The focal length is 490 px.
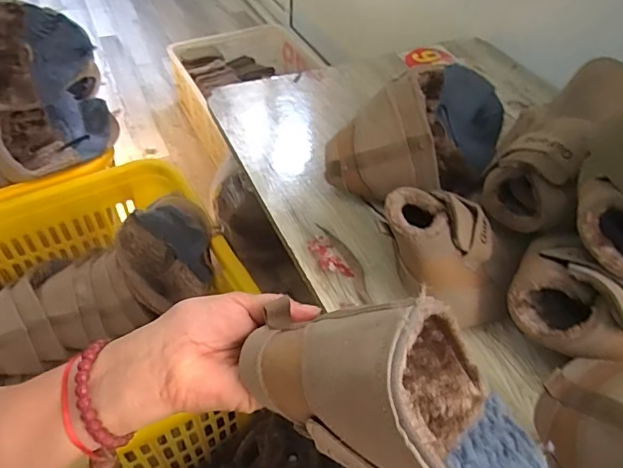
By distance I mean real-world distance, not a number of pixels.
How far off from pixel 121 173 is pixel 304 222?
460 millimetres

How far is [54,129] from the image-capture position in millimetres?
959

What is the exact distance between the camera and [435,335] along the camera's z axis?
1.183ft

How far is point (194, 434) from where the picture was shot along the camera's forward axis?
716 millimetres

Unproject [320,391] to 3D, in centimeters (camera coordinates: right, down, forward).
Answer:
(0.5, 8.1, 25.1)

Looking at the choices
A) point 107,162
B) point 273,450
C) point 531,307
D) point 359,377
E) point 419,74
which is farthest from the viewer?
point 107,162

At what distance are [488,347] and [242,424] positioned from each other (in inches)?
18.63

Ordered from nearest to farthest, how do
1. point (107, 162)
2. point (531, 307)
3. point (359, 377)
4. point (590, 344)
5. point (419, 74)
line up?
point (359, 377), point (590, 344), point (531, 307), point (419, 74), point (107, 162)

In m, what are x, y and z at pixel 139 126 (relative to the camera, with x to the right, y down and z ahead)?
(-0.630, -0.394, 1.787)

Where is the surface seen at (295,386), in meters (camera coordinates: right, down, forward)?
(-0.009, 0.082, 0.261)

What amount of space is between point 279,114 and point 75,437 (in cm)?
59.4

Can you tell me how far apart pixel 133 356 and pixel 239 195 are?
2.717ft

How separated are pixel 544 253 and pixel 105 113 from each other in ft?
2.79

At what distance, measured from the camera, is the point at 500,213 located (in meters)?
0.59

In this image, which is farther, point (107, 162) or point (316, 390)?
point (107, 162)

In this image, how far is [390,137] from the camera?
0.61m

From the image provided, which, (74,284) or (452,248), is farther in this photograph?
(74,284)

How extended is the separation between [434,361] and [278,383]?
14.6 cm

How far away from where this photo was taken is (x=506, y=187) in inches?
23.61

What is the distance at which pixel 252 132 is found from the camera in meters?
0.75

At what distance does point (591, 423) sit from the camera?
1.286 ft

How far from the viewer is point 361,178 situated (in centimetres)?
62.1

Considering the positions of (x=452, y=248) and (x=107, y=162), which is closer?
(x=452, y=248)
